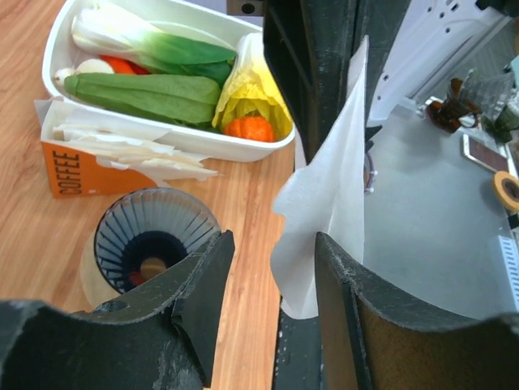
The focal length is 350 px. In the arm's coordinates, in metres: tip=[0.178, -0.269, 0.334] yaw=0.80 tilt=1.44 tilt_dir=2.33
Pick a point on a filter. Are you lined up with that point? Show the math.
Filter: pixel (328, 196)
Going straight down, the gripper lands at: (269, 239)
Error right in the picture ≈ 0.013 m
Error up in the picture ≈ 0.005 m
Picture right, in the arm's axes = (cos(yaw), sin(yaw)) = (cos(0.80), sin(0.80)) = (0.697, 0.717)
Picture up, in the arm's axes = (-sin(yaw), cos(yaw)) = (-0.717, 0.697)
Move = error right · picture right + error up · picture up = 0.013 · (0.697, 0.717) + 0.005 · (-0.717, 0.697) = (0.005, 0.013) m
Target = tip + move = (0.178, -0.269) + (0.005, 0.013) = (0.183, -0.256) m
Distance to move = √(0.005² + 0.013²) = 0.014 m
Lined up (within 0.02 m)? 0.014 < 0.02, so yes
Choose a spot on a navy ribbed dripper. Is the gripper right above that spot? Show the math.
Navy ribbed dripper: pixel (155, 235)
Going straight down, the gripper lands at: (269, 239)
Error right in the picture ≈ -0.051 m
Error up in the picture ≈ 0.075 m
Picture right, in the arm's axes = (cos(yaw), sin(yaw)) = (cos(0.80), sin(0.80)) = (0.697, 0.717)
Picture up, in the arm's axes = (-sin(yaw), cos(yaw)) = (-0.717, 0.697)
Move = error right · picture right + error up · picture up = -0.051 · (0.697, 0.717) + 0.075 · (-0.717, 0.697) = (-0.089, 0.016) m
Target = tip + move = (0.178, -0.269) + (-0.089, 0.016) = (0.089, -0.253) m
Distance to move = √((-0.089)² + 0.016²) = 0.090 m
Lined up (within 0.02 m)? 0.090 ≥ 0.02, so no
